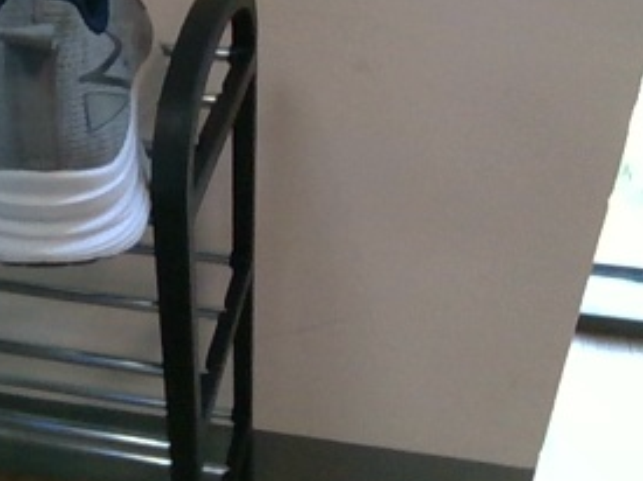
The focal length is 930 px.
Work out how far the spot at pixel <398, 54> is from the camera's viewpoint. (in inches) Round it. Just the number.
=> 23
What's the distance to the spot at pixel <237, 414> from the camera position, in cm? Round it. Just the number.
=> 72
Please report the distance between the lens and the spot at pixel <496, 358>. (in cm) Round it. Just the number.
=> 72
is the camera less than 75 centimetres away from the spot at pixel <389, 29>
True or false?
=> true
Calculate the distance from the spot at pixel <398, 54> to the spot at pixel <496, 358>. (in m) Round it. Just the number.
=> 0.26
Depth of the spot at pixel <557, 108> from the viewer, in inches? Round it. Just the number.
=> 23
